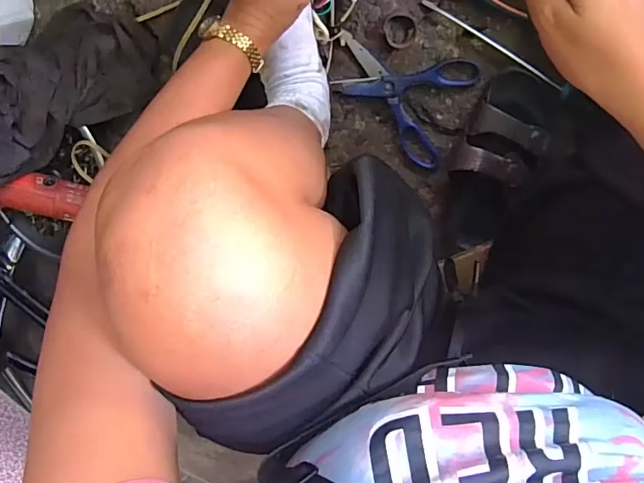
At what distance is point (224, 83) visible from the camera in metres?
0.41

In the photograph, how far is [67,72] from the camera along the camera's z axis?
62.7 cm

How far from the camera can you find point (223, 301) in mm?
201

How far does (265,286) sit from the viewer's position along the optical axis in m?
0.21

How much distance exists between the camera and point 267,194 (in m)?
0.23

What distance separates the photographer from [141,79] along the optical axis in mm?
663

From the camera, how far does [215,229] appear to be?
0.666ft

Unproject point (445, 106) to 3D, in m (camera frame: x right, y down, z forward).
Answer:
(0.154, -0.165, 0.624)

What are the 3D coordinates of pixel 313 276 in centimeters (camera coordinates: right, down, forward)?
(-0.4, 1.5, 23.3)

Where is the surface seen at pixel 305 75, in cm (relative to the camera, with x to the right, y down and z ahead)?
(-1.8, -17.3, 53.0)

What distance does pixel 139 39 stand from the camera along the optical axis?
2.083 ft

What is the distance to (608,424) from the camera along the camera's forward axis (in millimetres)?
242
